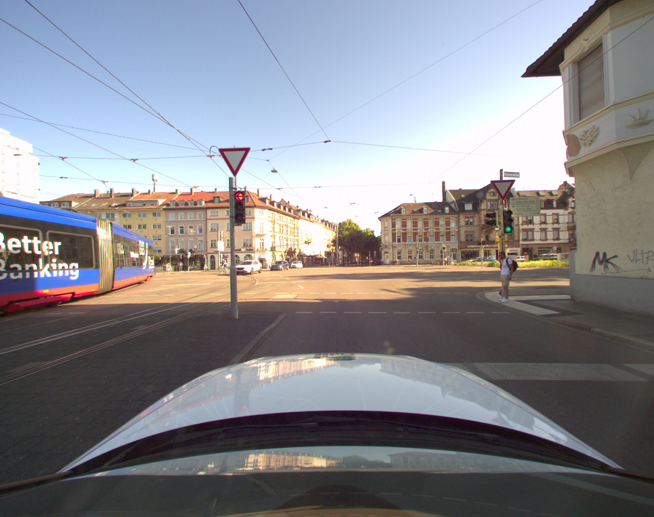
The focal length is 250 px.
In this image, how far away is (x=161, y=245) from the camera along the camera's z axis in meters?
59.0

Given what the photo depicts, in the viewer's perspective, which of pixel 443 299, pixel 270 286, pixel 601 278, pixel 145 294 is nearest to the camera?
pixel 601 278

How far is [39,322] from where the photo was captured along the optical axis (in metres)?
6.32

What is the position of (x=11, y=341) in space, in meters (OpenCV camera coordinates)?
(-5.87, 1.52, 4.77)

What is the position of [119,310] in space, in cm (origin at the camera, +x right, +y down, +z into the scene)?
(-634, 155, 778)

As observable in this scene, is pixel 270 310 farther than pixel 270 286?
No

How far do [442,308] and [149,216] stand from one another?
69348 millimetres

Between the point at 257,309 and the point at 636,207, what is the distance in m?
9.93

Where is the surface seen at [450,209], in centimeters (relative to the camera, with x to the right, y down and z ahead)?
(2826, -1103, 5711)

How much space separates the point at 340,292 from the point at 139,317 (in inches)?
274

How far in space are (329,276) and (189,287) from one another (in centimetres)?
1009

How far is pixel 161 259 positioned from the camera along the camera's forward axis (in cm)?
5815

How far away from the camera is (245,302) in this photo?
28.1ft

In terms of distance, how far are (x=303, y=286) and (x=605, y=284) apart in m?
10.9

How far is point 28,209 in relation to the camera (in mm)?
7497

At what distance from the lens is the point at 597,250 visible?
6.78 m

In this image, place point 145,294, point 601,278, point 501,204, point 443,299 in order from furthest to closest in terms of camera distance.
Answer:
point 501,204 > point 145,294 > point 443,299 > point 601,278

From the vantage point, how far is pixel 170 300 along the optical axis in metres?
9.53

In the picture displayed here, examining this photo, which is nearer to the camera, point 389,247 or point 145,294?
point 145,294

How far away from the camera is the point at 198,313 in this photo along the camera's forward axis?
6.94 m

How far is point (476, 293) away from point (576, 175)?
5071mm

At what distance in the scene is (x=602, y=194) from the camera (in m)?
6.66

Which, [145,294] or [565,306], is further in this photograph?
[145,294]
